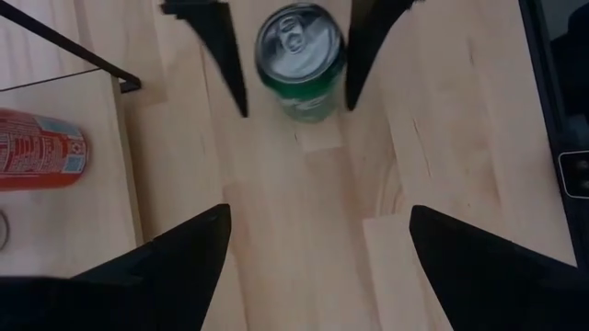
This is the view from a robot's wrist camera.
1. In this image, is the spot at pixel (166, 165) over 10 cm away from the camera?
Yes
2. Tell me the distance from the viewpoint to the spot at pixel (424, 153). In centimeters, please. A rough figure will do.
30
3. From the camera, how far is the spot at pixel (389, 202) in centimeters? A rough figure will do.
31
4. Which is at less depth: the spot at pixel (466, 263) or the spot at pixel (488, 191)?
spot at pixel (466, 263)
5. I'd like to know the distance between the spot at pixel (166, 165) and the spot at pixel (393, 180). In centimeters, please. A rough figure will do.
24
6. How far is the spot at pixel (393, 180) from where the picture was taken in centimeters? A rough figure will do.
31
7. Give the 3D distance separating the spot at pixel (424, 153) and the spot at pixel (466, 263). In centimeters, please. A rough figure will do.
25
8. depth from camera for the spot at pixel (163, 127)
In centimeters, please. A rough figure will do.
33
